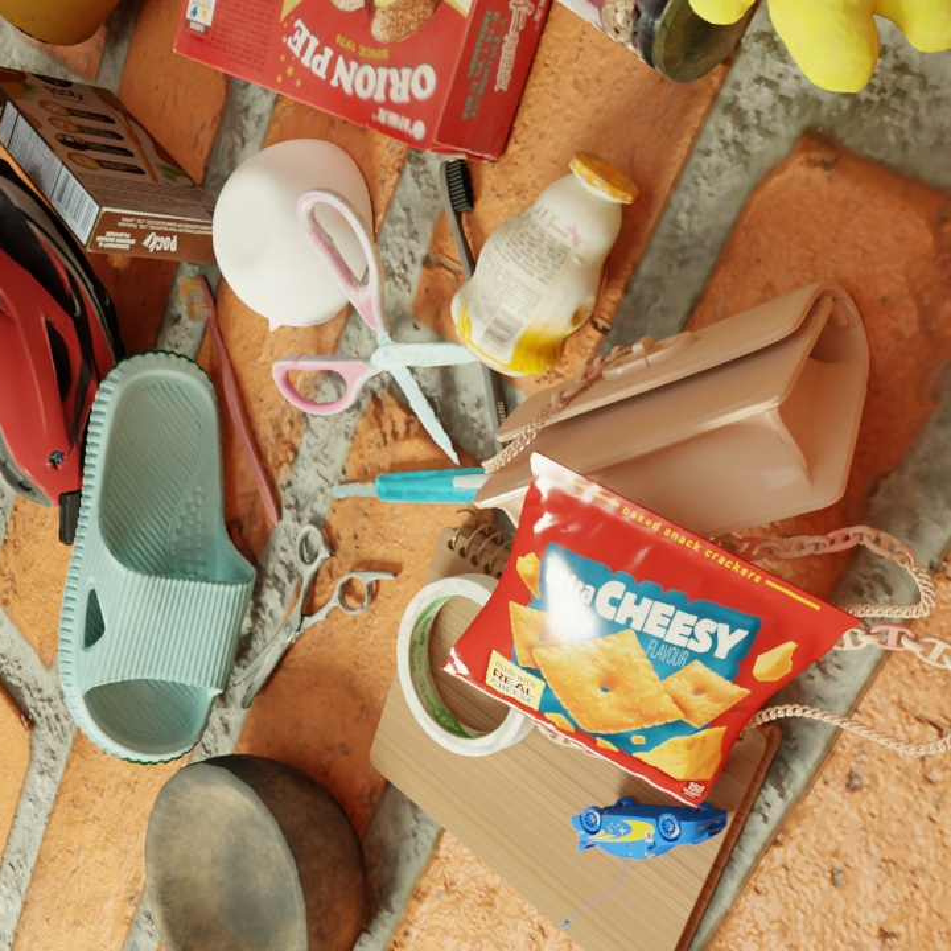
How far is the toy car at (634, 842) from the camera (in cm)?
56.2
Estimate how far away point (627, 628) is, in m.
0.473
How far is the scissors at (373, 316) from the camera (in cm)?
67.7
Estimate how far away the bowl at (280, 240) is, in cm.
73.3
